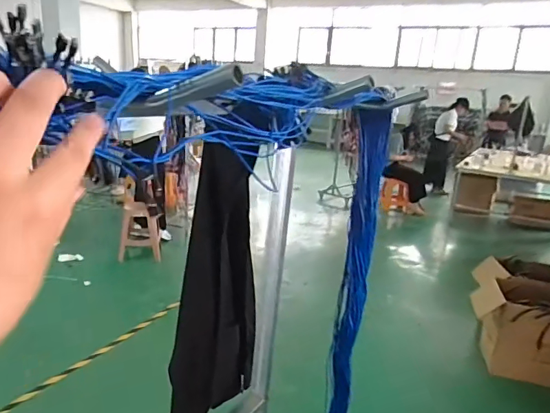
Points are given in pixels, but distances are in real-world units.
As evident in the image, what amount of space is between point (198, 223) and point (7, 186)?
1.065 meters

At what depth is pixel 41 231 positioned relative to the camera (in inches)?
8.51

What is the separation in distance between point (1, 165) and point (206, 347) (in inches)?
46.51

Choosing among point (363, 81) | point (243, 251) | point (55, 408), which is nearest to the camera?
point (363, 81)

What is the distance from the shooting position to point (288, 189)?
3.662 feet

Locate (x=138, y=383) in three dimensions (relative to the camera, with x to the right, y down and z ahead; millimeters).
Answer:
(-732, 946, 2361)

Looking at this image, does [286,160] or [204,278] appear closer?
[286,160]

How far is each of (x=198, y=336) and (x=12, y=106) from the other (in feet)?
3.894

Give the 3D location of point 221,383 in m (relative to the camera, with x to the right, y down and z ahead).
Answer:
(-0.156, 0.516, 1.299)

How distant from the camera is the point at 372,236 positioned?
3.434ft

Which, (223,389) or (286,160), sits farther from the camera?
(223,389)

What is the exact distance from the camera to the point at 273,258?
3.812 feet

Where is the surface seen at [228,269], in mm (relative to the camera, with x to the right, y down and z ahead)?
(-129, 178, 1259)

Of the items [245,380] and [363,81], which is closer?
[363,81]

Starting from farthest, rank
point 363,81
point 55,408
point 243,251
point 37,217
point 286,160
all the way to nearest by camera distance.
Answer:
point 55,408 > point 243,251 > point 286,160 > point 363,81 > point 37,217

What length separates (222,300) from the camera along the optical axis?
1278mm

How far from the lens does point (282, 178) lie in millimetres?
1108

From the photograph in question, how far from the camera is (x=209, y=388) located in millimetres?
1303

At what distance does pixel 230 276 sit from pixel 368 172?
1.613 feet

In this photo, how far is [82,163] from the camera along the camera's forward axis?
24.6cm

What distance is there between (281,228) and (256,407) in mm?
529

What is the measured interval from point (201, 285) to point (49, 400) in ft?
5.102

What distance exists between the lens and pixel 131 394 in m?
2.290
